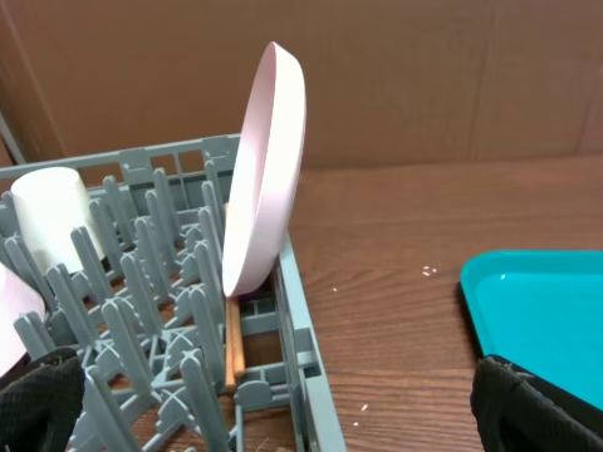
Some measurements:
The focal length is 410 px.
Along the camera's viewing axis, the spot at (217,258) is 34 centimetres out.
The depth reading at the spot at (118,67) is 58 centimetres.
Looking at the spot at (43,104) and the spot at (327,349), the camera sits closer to the spot at (327,349).
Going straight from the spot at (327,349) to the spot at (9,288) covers 23 centimetres.
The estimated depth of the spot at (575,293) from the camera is 35 centimetres.
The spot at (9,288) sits 27 centimetres from the camera.
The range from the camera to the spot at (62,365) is 8 centimetres.
